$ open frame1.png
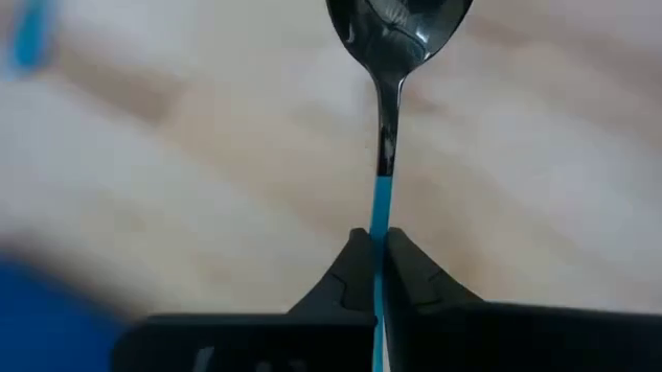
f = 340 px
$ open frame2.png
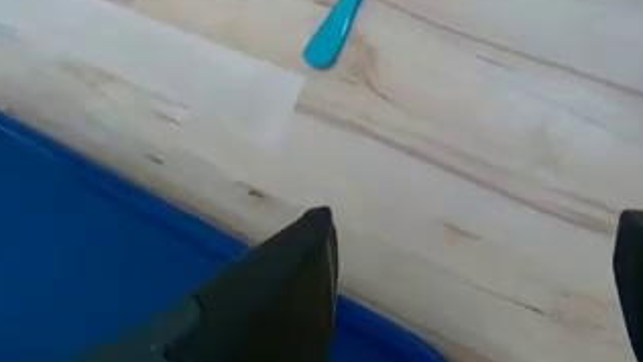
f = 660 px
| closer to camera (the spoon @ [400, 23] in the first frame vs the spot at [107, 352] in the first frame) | spot at [107, 352] in the first frame |
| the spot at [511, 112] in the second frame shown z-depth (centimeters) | 33.3 |
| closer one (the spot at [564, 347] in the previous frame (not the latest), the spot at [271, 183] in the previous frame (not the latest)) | spot at [564, 347] in the previous frame (not the latest) |
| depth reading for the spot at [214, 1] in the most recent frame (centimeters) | 43.2 |
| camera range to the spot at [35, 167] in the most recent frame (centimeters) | 47.3 |
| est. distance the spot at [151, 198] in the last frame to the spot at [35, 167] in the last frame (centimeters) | 11.5 |
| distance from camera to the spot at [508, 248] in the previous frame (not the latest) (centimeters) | 17.5 |
